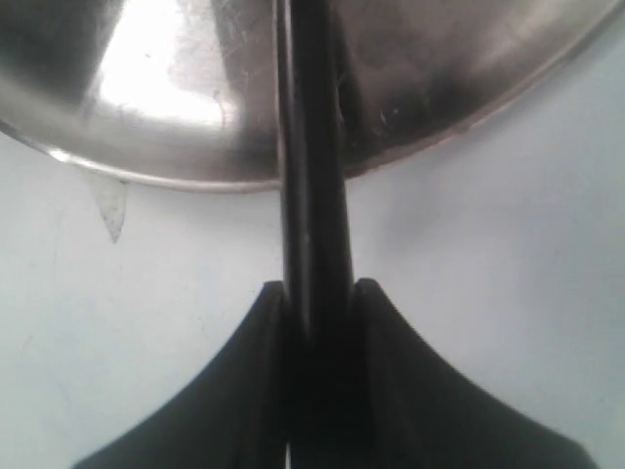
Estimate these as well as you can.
Pixel x=514, y=86 or pixel x=307, y=268: which one is nearer the camera?
A: pixel x=307, y=268 B: pixel x=514, y=86
-> A
How much farther from the viewer is pixel x=533, y=342 than the knife located at x=311, y=176?
A: 24 millimetres B: 51 millimetres
-> B
How far into the scene is pixel x=437, y=364, counting from the camera?
A: 140 millimetres B: 87 millimetres C: 34 millimetres D: 54 millimetres
-> B
In terms of depth, which comes first from the camera: pixel x=289, y=36 or pixel x=620, y=242?
A: pixel x=289, y=36 B: pixel x=620, y=242
-> A
From pixel x=533, y=342, how far is the knife located at x=311, y=176?
A: 27 millimetres B: 64 millimetres C: 42 millimetres D: 98 millimetres
-> D
How far does pixel x=620, y=242 sit from pixel x=514, y=86?
A: 36 millimetres B: 143 millimetres C: 58 millimetres D: 91 millimetres
-> C
